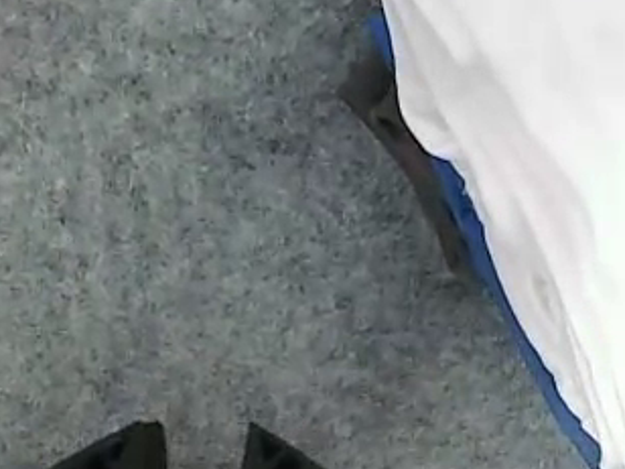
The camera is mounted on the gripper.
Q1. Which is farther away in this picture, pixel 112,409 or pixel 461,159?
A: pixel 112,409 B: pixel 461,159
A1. A

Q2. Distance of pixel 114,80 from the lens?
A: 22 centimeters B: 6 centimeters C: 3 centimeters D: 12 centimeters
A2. A

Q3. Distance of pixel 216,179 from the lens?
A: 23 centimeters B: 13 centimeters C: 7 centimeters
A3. A

